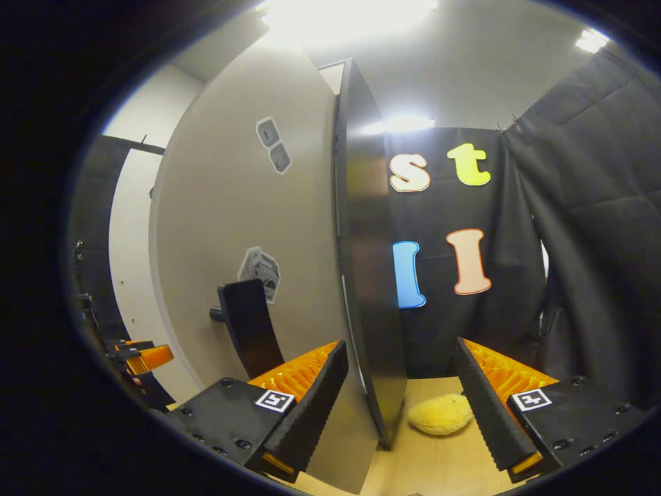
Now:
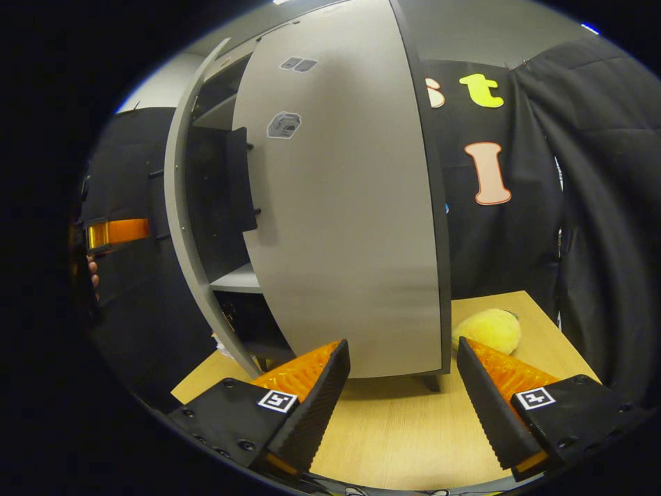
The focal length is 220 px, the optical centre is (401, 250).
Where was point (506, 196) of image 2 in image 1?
[486, 284]
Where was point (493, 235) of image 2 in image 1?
[470, 323]
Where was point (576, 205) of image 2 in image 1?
[557, 287]
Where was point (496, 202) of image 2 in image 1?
[475, 291]
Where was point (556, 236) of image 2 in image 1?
[538, 318]
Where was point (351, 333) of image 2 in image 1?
hidden
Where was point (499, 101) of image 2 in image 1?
[486, 176]
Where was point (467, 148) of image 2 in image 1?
[449, 237]
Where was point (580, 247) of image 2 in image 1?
[561, 330]
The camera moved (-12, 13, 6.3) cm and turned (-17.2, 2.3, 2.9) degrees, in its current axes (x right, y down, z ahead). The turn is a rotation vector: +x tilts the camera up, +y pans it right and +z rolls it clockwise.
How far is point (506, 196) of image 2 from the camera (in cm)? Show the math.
Same point in image 1: (486, 284)
Lens distortion: too large to triangulate
Depth by eye ~ 84.1 cm
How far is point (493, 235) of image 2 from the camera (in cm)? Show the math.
Same point in image 1: (470, 323)
Lens distortion: too large to triangulate
Depth by eye ~ 87.6 cm
